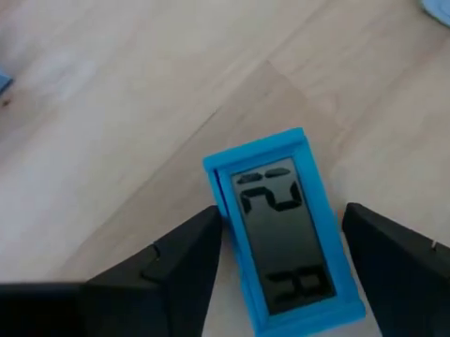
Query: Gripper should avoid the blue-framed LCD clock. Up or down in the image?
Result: up
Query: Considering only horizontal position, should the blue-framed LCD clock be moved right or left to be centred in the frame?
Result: left
